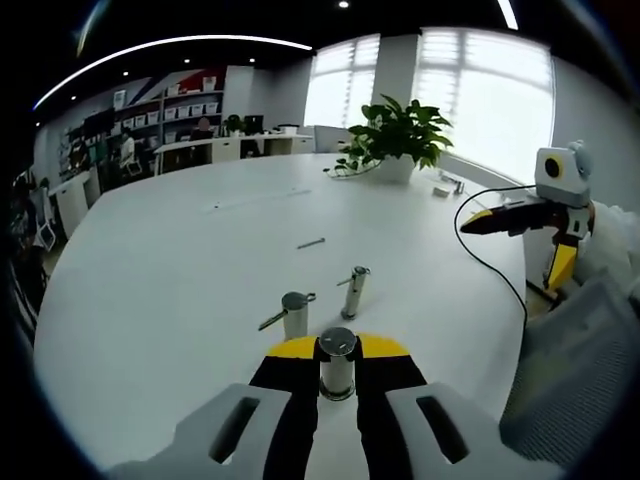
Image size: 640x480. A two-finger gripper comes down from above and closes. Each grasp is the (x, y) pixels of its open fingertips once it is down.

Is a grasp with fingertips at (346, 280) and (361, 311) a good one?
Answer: Yes

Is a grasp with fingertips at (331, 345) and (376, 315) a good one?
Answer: No

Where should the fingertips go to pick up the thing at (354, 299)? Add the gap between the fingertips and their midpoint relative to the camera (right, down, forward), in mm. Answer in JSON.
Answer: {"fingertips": [[337, 279], [374, 309]], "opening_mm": 53, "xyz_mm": [21, 49, 205]}

